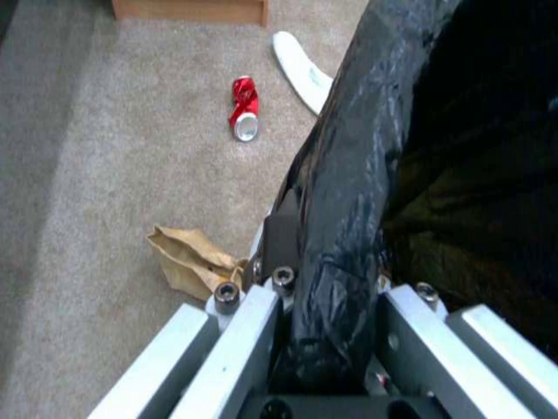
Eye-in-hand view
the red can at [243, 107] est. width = 5cm
